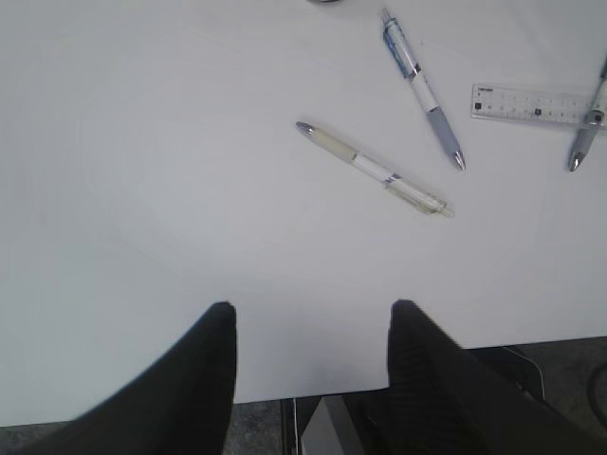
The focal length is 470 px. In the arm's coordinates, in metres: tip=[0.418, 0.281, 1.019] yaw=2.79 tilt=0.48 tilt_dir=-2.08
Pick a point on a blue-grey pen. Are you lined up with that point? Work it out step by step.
Blue-grey pen: at (395, 40)
Going straight down, the gripper lands at: (281, 284)
Gap right in the picture ≈ 0.089 m
Gap up in the picture ≈ 0.199 m
Picture right, in the arm's axes = (cos(yaw), sin(yaw)) = (cos(2.79), sin(2.79)) = (-0.939, 0.344)
Picture up, in the arm's axes = (-sin(yaw), cos(yaw)) = (-0.344, -0.939)
Move = gap right * picture right + gap up * picture up = 0.089 * (-0.939, 0.344) + 0.199 * (-0.344, -0.939) = (-0.152, -0.156) m
Target = tip + move = (0.418, 0.281) + (-0.152, -0.156) = (0.266, 0.125) m
Distance to move = sqrt((-0.152)^2 + (-0.156)^2) = 0.218 m
Lined up (within 0.02 m)? 0.218 >= 0.02, so no
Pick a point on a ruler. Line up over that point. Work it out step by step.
Ruler: at (494, 101)
Going straight down, the gripper lands at: (281, 284)
Gap right in the picture ≈ 0.177 m
Gap up in the picture ≈ 0.154 m
Picture right, in the arm's axes = (cos(yaw), sin(yaw)) = (cos(2.79), sin(2.79)) = (-0.939, 0.344)
Picture up, in the arm's axes = (-sin(yaw), cos(yaw)) = (-0.344, -0.939)
Move = gap right * picture right + gap up * picture up = 0.177 * (-0.939, 0.344) + 0.154 * (-0.344, -0.939) = (-0.219, -0.084) m
Target = tip + move = (0.418, 0.281) + (-0.219, -0.084) = (0.199, 0.197) m
Distance to move = sqrt((-0.219)^2 + (-0.084)^2) = 0.235 m
Lined up to begin with (within 0.02 m)? 0.235 >= 0.02, so no
